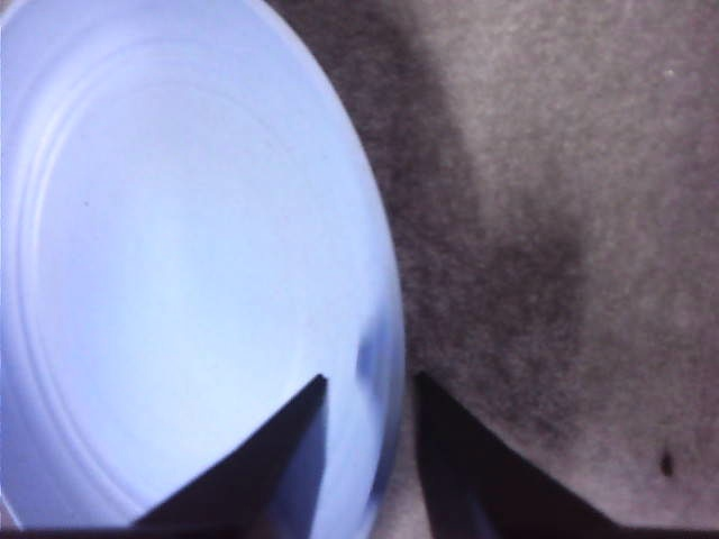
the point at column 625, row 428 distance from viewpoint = 10.7 cm
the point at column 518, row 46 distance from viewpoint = 11.1 cm
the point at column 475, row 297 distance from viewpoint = 12.0 cm
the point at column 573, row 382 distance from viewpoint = 11.1 cm
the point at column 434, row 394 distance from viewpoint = 11.0 cm
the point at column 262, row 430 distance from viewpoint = 9.3 cm
